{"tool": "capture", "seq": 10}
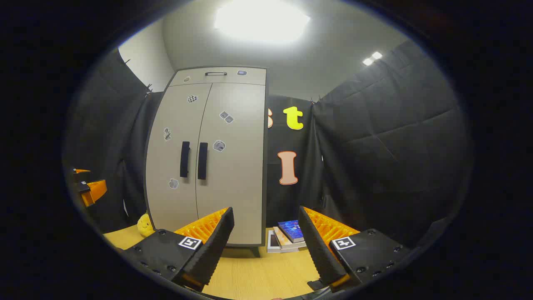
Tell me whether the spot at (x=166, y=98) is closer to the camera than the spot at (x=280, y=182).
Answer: yes
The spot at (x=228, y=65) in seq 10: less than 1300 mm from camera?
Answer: yes
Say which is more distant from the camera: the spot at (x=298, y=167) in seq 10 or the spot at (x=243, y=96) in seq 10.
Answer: the spot at (x=298, y=167) in seq 10
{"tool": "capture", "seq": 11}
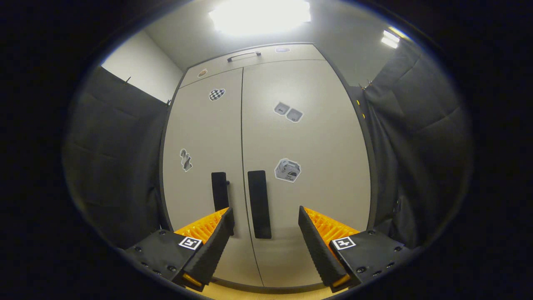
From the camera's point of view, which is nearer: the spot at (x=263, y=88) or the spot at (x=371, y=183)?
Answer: the spot at (x=371, y=183)
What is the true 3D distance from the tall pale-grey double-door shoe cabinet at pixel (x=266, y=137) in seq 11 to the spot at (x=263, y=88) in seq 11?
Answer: about 143 mm
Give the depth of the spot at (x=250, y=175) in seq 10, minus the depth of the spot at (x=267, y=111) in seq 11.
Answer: 203 mm
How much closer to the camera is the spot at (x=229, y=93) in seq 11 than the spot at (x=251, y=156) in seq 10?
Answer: 183 mm
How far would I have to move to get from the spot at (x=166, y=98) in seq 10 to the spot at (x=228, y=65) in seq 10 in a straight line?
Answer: about 372 mm
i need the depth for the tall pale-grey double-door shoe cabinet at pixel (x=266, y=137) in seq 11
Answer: about 255 mm
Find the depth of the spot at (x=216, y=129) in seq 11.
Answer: about 281 mm
